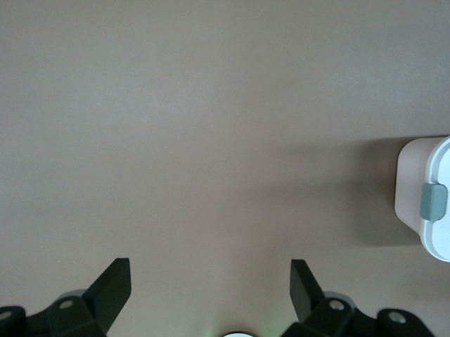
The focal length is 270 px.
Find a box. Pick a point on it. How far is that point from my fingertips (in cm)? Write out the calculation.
Where the fingertips would meet: at (210, 274), depth ≈ 16.4 cm
Box: at (436, 176), depth ≈ 46.2 cm
Forward = object depth − fingertip depth = 46.2 − 16.4 = 29.8 cm
Right of the fingertips ≈ 36.8 cm
Down from the fingertips ≈ -5.4 cm
Total distance = √(forward² + right² + down²) = √(29.8² + 36.8² + (-5.4)²) = 47.7 cm
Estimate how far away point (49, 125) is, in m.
0.61
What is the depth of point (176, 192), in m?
0.64
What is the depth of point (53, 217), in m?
0.66
